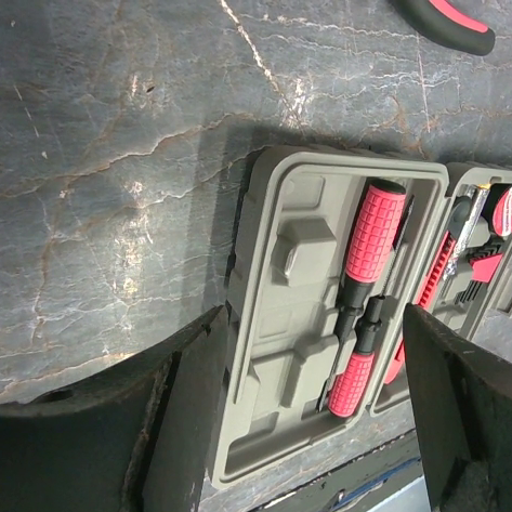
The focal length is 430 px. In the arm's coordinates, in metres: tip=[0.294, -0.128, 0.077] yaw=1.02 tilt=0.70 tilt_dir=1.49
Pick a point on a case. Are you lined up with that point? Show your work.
Case: pixel (292, 249)
Spot straight below the gripper: (248, 259)
Error right in the picture ≈ 0.024 m
Error up in the picture ≈ -0.005 m (measured in the arm's xy plane; from this camera angle, the point appears above the landing spot)
Picture right, in the arm's axes = (cos(yaw), sin(yaw)) = (cos(1.02), sin(1.02)) = (0.523, 0.852)
Picture up, in the arm's axes = (-sin(yaw), cos(yaw)) = (-0.852, 0.523)
Move = error right × picture right + error up × picture up = 0.024 × (0.523, 0.852) + (-0.005) × (-0.852, 0.523) = (0.017, 0.018) m
New position = tip + move = (0.294, -0.128) + (0.017, 0.018) = (0.311, -0.110) m
Distance to move = √(0.017² + 0.018²) = 0.025 m
Lined up (within 0.02 m)? 0.025 ≥ 0.02, so no
